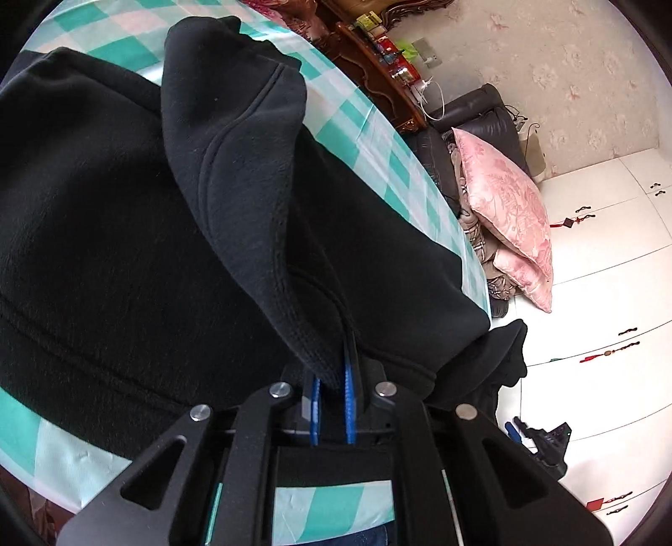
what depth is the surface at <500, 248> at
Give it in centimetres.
89.1
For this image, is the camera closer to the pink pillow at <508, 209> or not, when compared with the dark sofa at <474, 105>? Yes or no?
yes
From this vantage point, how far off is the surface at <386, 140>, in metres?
0.409
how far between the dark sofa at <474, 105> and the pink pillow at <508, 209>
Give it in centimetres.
61.1
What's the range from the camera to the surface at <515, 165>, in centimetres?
83.9
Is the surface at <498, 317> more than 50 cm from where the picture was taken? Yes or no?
yes
